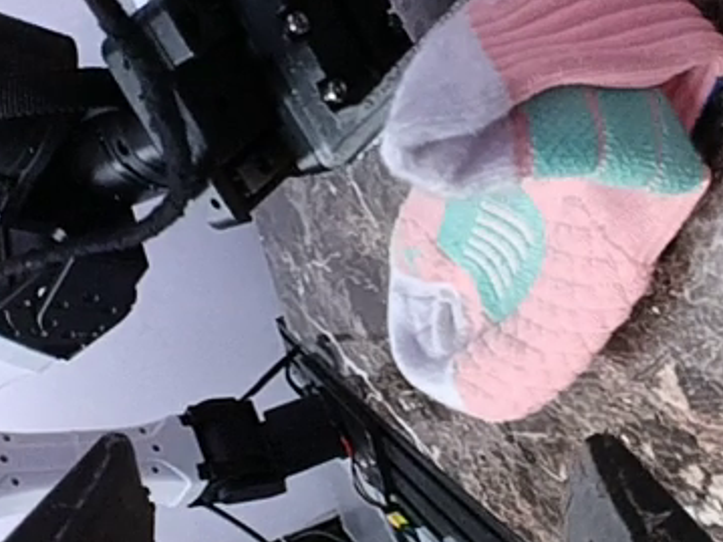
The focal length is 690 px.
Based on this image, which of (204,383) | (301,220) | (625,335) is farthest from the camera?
(204,383)

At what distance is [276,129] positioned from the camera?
0.625 ft

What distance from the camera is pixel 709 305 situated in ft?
0.517

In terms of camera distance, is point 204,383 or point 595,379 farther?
point 204,383

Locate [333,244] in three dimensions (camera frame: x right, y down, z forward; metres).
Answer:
(-0.019, -0.018, 0.464)

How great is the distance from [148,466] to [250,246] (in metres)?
0.342

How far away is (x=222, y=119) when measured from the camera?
0.176 m

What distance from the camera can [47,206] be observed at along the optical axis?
0.248 meters

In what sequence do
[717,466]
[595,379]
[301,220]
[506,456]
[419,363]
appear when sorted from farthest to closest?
[301,220], [506,456], [419,363], [595,379], [717,466]

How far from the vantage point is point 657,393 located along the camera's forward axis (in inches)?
7.44

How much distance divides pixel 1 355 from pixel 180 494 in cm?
26.5

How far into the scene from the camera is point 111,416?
75.4cm

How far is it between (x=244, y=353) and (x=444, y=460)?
1.482 ft

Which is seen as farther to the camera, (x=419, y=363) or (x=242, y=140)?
(x=419, y=363)

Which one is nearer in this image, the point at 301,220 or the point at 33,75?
the point at 33,75

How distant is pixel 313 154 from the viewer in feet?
0.627

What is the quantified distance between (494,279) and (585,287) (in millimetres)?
44

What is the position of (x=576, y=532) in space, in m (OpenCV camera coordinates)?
(0.025, 0.031, 0.075)

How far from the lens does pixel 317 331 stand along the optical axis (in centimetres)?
61.0

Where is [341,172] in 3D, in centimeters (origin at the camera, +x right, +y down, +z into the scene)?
(-1.2, -5.8, 40.0)

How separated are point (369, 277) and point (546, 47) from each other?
300mm

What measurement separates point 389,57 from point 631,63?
0.087m

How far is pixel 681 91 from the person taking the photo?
0.130 meters
